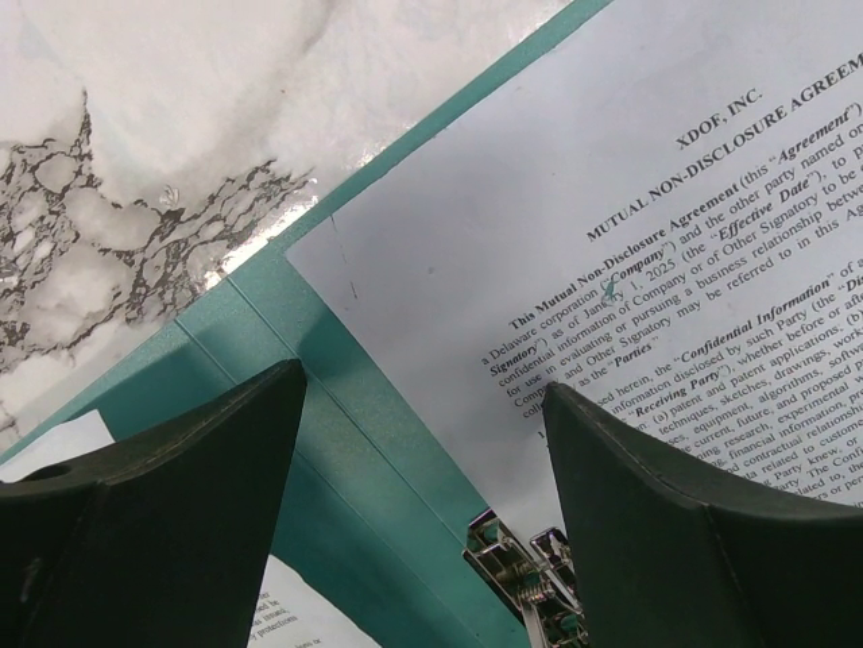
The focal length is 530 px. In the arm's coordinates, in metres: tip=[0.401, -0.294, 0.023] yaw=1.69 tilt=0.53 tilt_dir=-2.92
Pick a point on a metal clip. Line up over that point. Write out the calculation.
Metal clip: pixel (534, 581)
Spot straight below the gripper: (414, 390)
Offset right in the picture ~ 0.039 m
Offset up in the picture ~ -0.070 m
Picture right, in the arm's axes = (cos(yaw), sin(yaw)) = (cos(1.69), sin(1.69)) = (-0.119, 0.993)
Picture up, in the arm's axes = (-sin(yaw), cos(yaw)) = (-0.993, -0.119)
Move = offset right * picture right + offset up * picture up = 0.039 * (-0.119, 0.993) + (-0.070) * (-0.993, -0.119) = (0.065, 0.047) m
Target = tip + move = (0.401, -0.294) + (0.065, 0.047) = (0.466, -0.247) m
Length of the move = sqrt(0.065**2 + 0.047**2) = 0.080 m
Lined up before moving (within 0.02 m)? 0.080 >= 0.02, so no
